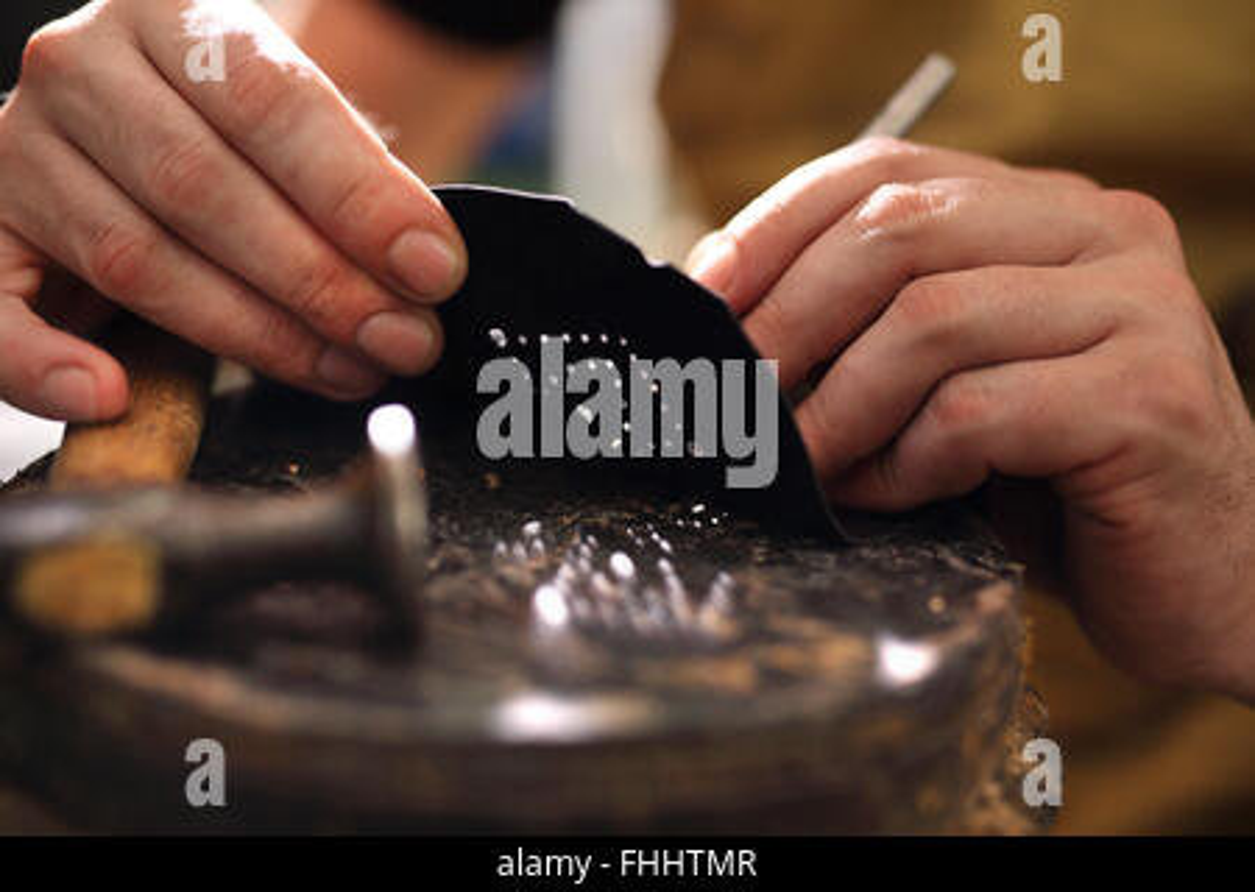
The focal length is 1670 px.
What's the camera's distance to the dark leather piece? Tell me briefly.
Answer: Around 13.7 in.
